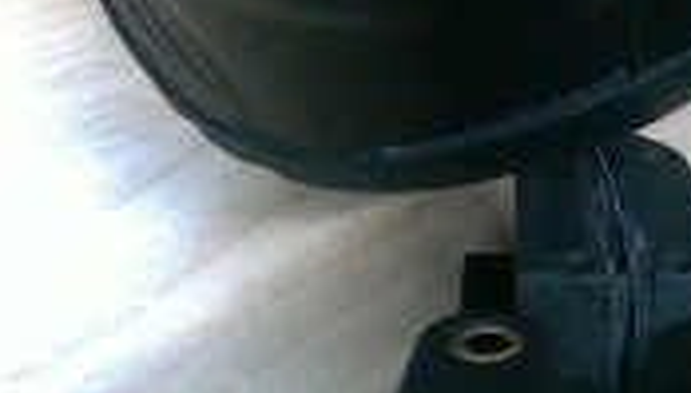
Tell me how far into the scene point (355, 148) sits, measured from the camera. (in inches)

3 in

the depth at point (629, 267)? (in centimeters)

8 cm

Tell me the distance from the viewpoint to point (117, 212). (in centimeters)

12 cm

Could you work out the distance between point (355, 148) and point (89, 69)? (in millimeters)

60 mm

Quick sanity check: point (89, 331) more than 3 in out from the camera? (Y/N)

Y

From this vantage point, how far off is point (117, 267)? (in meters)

0.12 m

